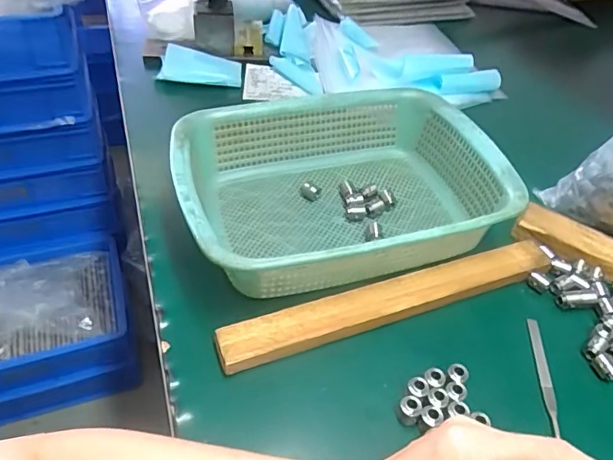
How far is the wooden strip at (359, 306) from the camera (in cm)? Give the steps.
Endpoints: (218, 353), (541, 249)
Real span ≈ 29.1 cm
Apparent span = √((541 - 218)² + (353 - 249)²) = 339 px
Focal length ≈ 500 px
Depth = focal length · real span / apparent span = 500 · 29.1 / 339 = 42.9 cm
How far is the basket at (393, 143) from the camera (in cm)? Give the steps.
Endpoints: (181, 212), (511, 165)
Real span ≈ 32.0 cm
Apparent span = √((511 - 181)² + (212 - 165)²) = 333 px
Depth = focal length · real span / apparent span = 500 · 32.0 / 333 = 48.0 cm
